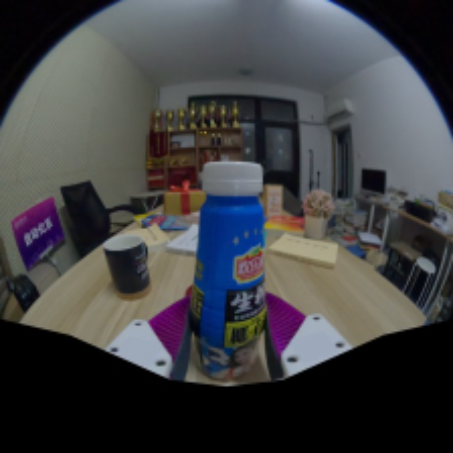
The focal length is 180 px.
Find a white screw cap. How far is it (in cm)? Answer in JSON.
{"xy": [231, 178], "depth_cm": 8.9}
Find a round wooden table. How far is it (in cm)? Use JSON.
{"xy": [122, 304], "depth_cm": 24.8}
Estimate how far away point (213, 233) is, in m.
0.09
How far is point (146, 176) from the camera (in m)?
3.09
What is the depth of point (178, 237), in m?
0.54
